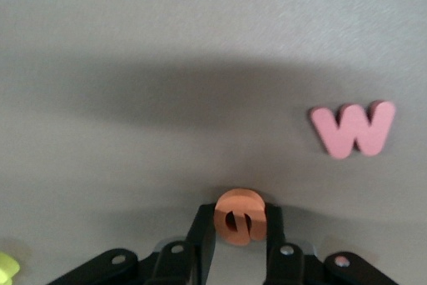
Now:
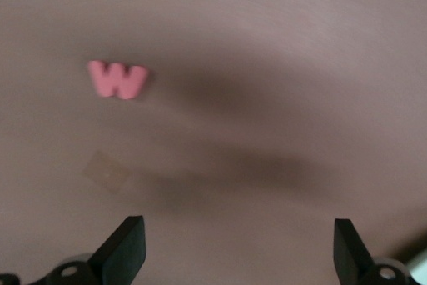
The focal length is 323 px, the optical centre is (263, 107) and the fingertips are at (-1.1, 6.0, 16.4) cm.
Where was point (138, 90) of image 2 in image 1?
[387, 138]
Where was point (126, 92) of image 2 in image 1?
[374, 145]
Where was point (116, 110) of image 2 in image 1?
[362, 174]
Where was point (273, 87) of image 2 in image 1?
out of view
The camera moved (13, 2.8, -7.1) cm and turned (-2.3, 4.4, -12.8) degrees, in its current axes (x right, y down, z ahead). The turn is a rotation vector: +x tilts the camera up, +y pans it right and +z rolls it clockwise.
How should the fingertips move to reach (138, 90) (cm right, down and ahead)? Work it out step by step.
In image 1: (387, 138)
Lens distortion: small
Without the rotation = (387, 138) rotated by (2.3, -4.4, 12.8) degrees = (351, 148)
Disparity in x = 351 - 138 = 213 px
Pixels from centre = 351 - 263 = 88 px
Depth = (focal length · move right - pixels from centre · move ahead) / disparity = (323 · 13 - 88 · (-7.1)) / 213 = (4199 - (-624.8)) / 213 = 4823.8 / 213 = 22.6 cm
Right of the camera = (x - centre x) · depth / focal length = (138 - 263) · 22.6 / 323 = -8.7 cm
Down from the camera = (y - centre y) · depth / focal length = (90 - 107) · 22.6 / 323 = -1.2 cm
Offset = (right, down, depth) - fingertips = (-8.7, -1.2, 22.6) - (-1.1, 6.0, 16.4) = (-7.6, -7.2, 6.2) cm
Between the fingers? no
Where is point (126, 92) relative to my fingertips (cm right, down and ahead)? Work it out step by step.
In image 1: (374, 145)
Lens distortion: small
Without the rotation = (374, 145) rotated by (2.3, -4.4, 12.8) degrees = (337, 152)
Disparity in x = 337 - 126 = 211 px
Pixels from centre = 337 - 263 = 74 px
Depth = (focal length · move right - pixels from centre · move ahead) / disparity = (323 · 13 - 74 · (-7.1)) / 211 = (4199 - (-525.4)) / 211 = 4724.4 / 211 = 22.4 cm
Right of the camera = (x - centre x) · depth / focal length = (126 - 263) · 22.4 / 323 = -9.5 cm
Down from the camera = (y - centre y) · depth / focal length = (92 - 107) · 22.4 / 323 = -1.0 cm
Offset = (right, down, depth) - fingertips = (-9.5, -1.0, 22.4) - (-1.1, 6.0, 16.4) = (-8.4, -7.0, 6.0) cm
Between the fingers? no
